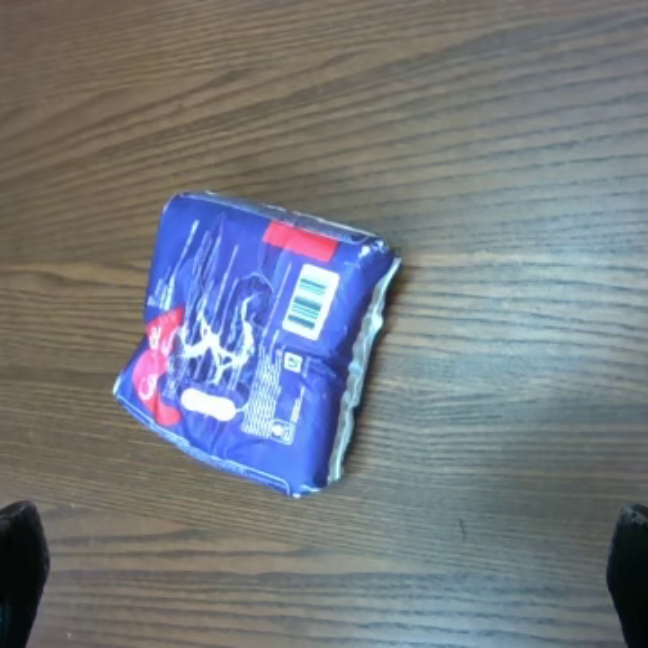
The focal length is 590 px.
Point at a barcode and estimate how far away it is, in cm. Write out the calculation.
Pixel: (315, 288)
Endpoints: (299, 333), (322, 269)
Size in the image = sqrt((322 - 299)^2 + (333 - 269)^2) = 68 px
Physical size ≈ 3.2 cm
Distance from the camera = focal length * physical size / size in the image = 590 * 3.2 / 68 = 27.8 cm
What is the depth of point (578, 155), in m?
0.29
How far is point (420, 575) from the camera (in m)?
0.30
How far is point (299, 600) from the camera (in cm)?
32.7
